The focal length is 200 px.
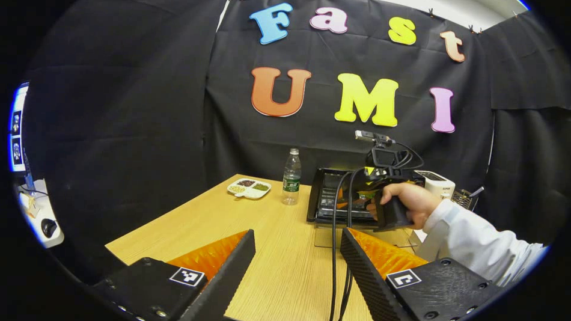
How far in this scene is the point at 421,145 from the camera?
0.808m

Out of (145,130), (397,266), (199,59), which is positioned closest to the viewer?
(397,266)

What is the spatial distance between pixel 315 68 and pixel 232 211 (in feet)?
2.781

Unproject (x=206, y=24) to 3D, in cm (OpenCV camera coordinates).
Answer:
(-45.7, -81.9, 72.1)

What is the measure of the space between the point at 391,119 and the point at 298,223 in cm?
74.2

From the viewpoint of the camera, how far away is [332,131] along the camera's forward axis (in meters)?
0.914

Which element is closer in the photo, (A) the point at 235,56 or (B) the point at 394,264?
(B) the point at 394,264

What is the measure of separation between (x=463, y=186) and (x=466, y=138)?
328mm

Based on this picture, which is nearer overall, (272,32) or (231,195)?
(231,195)

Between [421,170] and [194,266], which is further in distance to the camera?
[421,170]

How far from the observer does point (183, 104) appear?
79.6 centimetres

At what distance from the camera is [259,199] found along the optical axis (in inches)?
26.69

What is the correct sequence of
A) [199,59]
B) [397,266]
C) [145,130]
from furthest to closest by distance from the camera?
[199,59]
[145,130]
[397,266]

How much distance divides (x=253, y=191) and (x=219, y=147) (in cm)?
43.9

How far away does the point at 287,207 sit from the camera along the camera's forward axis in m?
0.633

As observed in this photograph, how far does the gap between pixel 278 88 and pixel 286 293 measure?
0.951 m

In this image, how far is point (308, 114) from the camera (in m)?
0.920

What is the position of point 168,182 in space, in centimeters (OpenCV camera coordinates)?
(-56.6, 12.6, 80.0)

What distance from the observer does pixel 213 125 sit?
0.980 m

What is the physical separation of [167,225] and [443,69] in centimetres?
148.4

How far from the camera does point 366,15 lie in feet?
2.466

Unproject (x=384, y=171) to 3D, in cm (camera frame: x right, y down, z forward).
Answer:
(17.7, 2.5, 31.1)

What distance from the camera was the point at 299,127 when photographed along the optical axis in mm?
936
